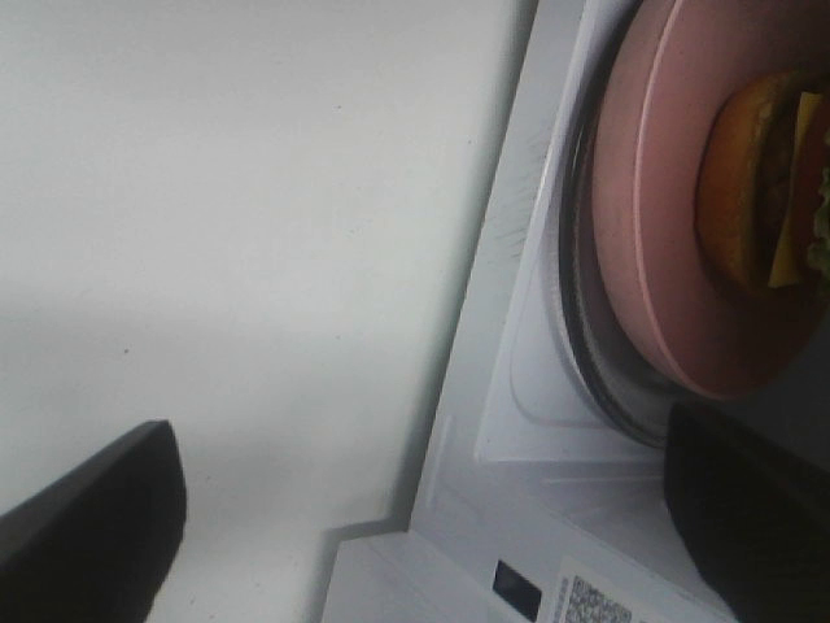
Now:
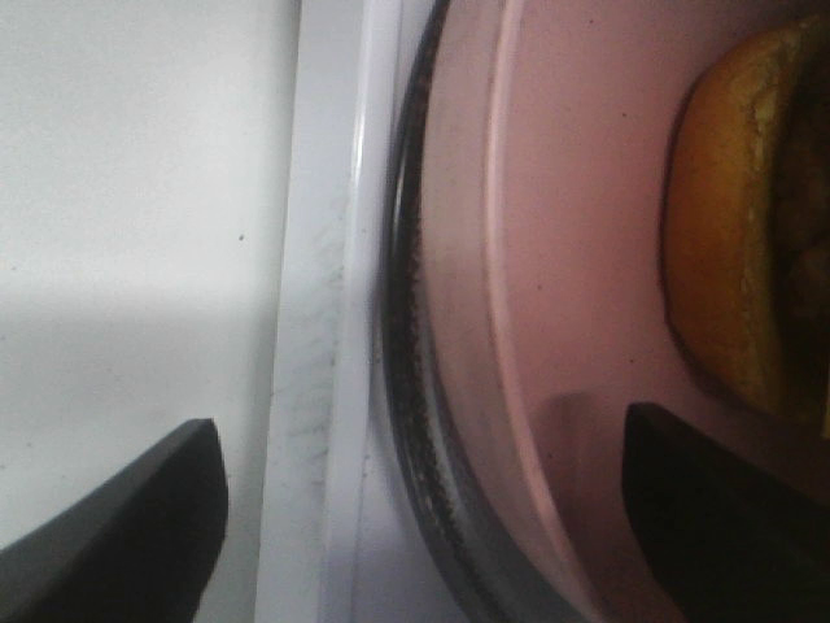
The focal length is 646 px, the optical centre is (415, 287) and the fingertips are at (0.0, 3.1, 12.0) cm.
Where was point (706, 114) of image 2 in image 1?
[733, 112]
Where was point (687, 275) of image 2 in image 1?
[710, 195]
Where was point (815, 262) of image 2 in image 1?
[778, 190]
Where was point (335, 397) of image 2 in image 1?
[533, 213]
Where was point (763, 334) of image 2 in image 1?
[745, 230]
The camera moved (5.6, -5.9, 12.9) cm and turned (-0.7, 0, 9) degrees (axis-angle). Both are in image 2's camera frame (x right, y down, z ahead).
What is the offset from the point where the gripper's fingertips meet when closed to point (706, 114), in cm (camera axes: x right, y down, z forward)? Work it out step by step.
Match in image 1: (733, 112)
Lens distortion: small
With the camera's turn undone = (733, 112) rotated by (0.7, 0, -9) degrees = (702, 56)
Parallax in y = 56 - 114 = -58 px
Pixels from centre = 56 - 287 = -231 px
Depth = (focal length * move down - pixels from centre * move ahead) / parallax = (646 * (-5.9) - (-231) * 12.9) / (-58) = (-3811.4 - (-2979.9)) / (-58) = -831.5 / (-58) = 14.3 cm
Right of the camera = (x - centre x) * depth / focal length = (706 - 415) * 14.3 / 646 = 6.4 cm
Down from the camera = (y - centre y) * depth / focal length = (114 - 287) * 14.3 / 646 = -3.8 cm
From the fingertips = (right, down, depth) - fingertips = (6.4, -3.8, 14.3) - (0.0, 3.1, 12.0) = (6.4, -6.9, 2.3) cm
Would closing now pinch that exact spot? no
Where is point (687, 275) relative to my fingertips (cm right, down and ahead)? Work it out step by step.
Match in image 1: (710, 195)
Lens distortion: small
With the camera's turn undone = (710, 195) rotated by (0.7, 0, -9) degrees = (692, 142)
Parallax in y = 142 - 275 = -133 px
Pixels from centre = 142 - 287 = -145 px
Depth = (focal length * move down - pixels from centre * move ahead) / parallax = (646 * (-5.9) - (-145) * 12.9) / (-133) = (-3811.4 - (-1870.5)) / (-133) = -1940.9 / (-133) = 14.6 cm
Right of the camera = (x - centre x) * depth / focal length = (687 - 415) * 14.6 / 646 = 6.1 cm
Down from the camera = (y - centre y) * depth / focal length = (275 - 287) * 14.6 / 646 = -0.3 cm
From the fingertips = (right, down, depth) - fingertips = (6.1, -0.3, 14.6) - (0.0, 3.1, 12.0) = (6.1, -3.4, 2.6) cm
Would closing now pinch that exact spot? no
